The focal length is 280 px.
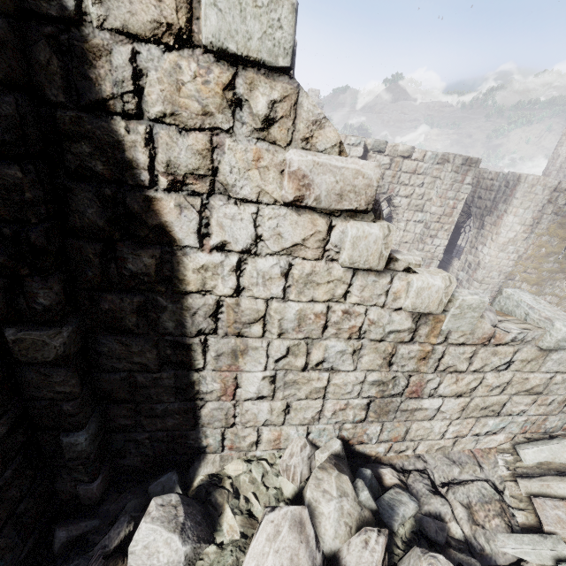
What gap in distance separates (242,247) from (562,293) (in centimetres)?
1891

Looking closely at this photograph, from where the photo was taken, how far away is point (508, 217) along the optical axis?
12570 millimetres

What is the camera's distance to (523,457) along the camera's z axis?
392cm

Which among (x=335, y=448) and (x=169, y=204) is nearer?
(x=169, y=204)

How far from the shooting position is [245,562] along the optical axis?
2207 mm

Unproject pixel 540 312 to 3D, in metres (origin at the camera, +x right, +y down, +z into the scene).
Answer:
(3.01, 0.35, 3.31)

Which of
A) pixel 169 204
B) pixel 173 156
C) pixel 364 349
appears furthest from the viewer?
pixel 364 349

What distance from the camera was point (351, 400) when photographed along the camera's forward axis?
3.29 metres

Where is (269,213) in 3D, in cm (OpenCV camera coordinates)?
(-11, -54, 218)

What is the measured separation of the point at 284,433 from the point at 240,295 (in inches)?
76.5

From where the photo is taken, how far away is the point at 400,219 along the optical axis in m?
12.3

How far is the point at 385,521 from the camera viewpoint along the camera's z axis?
117 inches

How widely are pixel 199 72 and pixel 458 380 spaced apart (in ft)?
13.1

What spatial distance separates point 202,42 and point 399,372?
3407 mm

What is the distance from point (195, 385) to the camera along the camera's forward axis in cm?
281

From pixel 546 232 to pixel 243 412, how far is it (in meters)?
16.6

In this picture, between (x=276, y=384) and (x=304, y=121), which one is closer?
(x=304, y=121)

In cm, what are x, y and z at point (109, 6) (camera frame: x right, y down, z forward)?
(-95, -152, 155)

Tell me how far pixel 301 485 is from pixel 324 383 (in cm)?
116

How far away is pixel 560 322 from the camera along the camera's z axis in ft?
10.3

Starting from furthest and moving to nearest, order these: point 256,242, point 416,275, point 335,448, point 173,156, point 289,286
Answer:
point 335,448, point 416,275, point 289,286, point 256,242, point 173,156

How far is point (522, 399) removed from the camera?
378cm

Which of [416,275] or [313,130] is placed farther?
[416,275]
